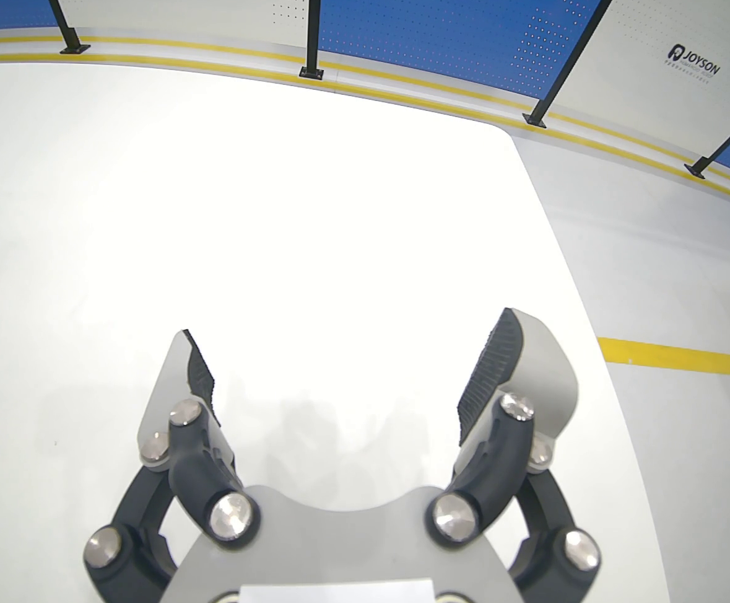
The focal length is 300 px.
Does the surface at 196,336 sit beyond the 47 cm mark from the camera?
No.

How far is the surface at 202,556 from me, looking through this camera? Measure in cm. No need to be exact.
5

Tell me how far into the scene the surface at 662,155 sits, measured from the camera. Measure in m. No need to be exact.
2.04

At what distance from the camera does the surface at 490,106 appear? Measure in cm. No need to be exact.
185

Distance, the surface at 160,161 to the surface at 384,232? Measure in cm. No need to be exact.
23

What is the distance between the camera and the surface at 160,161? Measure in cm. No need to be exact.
28

